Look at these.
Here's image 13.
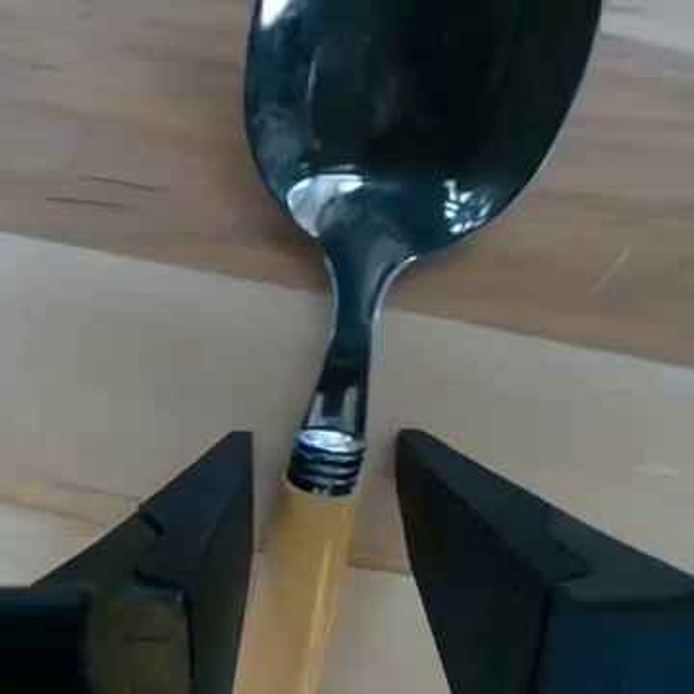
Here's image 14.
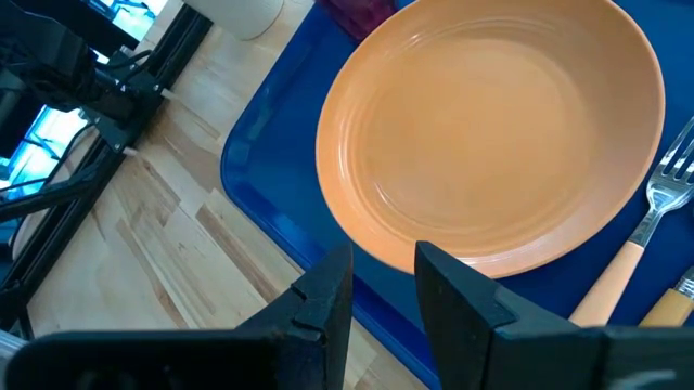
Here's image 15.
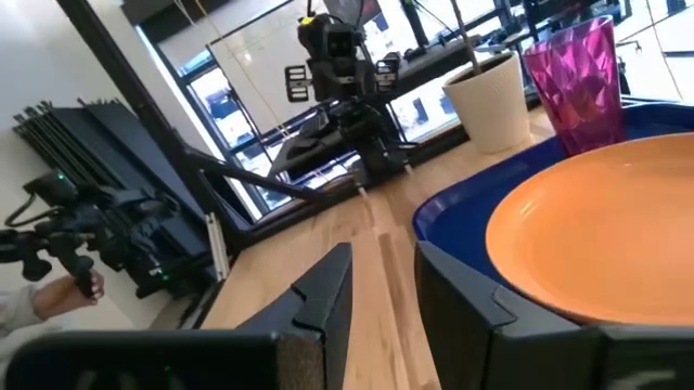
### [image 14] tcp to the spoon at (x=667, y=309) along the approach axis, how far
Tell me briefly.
7.0 centimetres ahead.

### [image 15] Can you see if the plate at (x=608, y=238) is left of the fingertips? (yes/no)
No

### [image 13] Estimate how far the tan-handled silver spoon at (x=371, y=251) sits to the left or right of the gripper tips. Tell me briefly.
For the tan-handled silver spoon at (x=371, y=251): 0.4 centimetres right.

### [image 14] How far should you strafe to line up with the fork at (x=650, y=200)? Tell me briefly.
Looks like 18.1 centimetres right.

